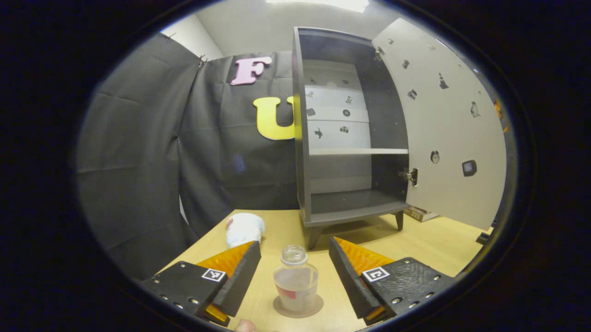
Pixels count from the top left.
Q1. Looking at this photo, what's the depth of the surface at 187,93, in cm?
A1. 73.3

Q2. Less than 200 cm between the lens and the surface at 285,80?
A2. Yes

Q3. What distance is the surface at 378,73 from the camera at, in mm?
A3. 461

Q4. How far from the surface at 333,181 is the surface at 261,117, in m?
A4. 0.579

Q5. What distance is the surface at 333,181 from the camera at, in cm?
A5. 65.4

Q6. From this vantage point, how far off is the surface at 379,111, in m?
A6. 0.546

